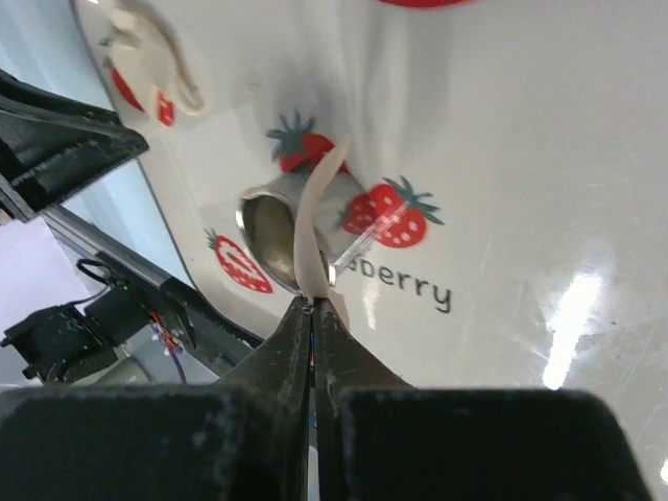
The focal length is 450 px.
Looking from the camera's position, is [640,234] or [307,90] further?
[307,90]

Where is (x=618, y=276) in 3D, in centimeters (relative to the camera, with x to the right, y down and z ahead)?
(9.3, 0.8, 15.1)

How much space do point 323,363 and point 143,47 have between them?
0.745ft

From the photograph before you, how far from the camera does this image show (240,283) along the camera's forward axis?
349mm

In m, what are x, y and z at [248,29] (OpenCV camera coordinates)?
(-0.037, -0.096, 0.194)

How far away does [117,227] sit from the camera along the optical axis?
1.608 ft

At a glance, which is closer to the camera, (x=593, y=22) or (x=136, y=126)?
(x=593, y=22)

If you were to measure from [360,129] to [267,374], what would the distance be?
0.129 meters

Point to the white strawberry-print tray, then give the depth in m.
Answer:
[547,157], 0.144 m

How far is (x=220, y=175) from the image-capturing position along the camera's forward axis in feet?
0.910

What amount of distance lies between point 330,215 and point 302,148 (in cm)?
4.1

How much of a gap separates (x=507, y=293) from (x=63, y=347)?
46.2 cm

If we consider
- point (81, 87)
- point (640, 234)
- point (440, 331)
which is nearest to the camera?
point (640, 234)

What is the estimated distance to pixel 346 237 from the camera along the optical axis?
201 millimetres

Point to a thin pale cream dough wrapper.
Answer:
(311, 224)

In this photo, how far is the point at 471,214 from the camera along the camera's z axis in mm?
175

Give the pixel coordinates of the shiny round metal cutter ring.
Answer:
(269, 239)

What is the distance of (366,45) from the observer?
0.162m

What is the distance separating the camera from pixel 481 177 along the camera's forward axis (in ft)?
0.534

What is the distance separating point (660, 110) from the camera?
0.118 metres
